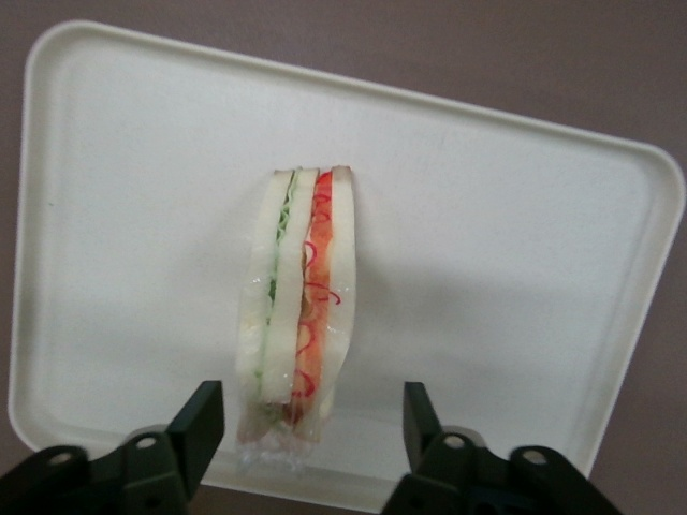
**how far till the fingertips are even with the tray near (516, 235)
(Unit: centimetres) Round it.**
10 cm.

**Check: the tray near (516, 235) lies to the left of the end effector? (yes/no)**
No.

